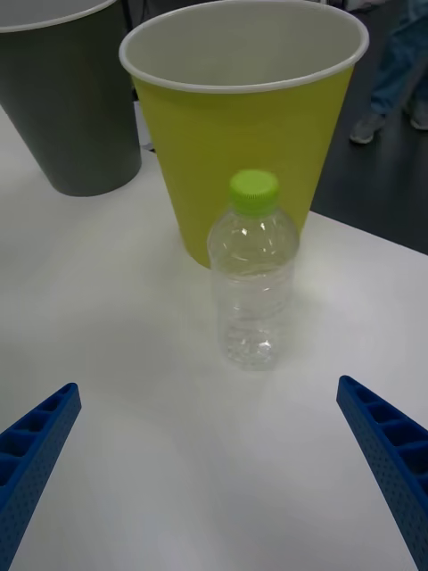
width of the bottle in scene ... 5.8cm.
